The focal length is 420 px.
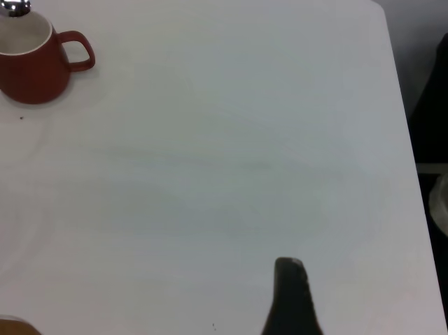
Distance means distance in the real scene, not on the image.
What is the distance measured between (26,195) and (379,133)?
45.0cm

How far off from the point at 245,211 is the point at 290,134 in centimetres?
13.0

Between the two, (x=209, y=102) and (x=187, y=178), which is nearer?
(x=187, y=178)

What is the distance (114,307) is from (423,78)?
83.9 centimetres

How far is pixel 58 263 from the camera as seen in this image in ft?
1.505

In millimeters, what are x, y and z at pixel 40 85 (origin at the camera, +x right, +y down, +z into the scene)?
(-220, -104, 526)

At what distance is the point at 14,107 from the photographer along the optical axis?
556 millimetres

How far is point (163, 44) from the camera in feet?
2.065

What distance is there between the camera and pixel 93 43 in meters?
0.621

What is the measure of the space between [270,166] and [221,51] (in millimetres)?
206

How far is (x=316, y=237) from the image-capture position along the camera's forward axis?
491 mm

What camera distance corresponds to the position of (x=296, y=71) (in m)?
0.619

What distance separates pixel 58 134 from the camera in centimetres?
54.0

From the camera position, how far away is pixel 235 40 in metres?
0.643

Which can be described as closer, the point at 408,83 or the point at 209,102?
the point at 209,102

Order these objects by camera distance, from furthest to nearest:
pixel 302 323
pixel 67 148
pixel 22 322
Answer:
pixel 67 148
pixel 22 322
pixel 302 323

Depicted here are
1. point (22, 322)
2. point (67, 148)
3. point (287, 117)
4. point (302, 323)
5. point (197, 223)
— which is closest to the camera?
point (302, 323)

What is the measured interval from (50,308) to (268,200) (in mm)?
265

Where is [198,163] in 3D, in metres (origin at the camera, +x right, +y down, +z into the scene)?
(-0.027, -0.009, 0.531)

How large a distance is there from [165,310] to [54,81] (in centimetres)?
31.3

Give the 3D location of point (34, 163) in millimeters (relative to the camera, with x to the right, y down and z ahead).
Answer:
(-223, -9, 517)

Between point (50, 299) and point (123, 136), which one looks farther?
point (123, 136)

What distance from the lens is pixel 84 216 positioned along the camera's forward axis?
1.597ft
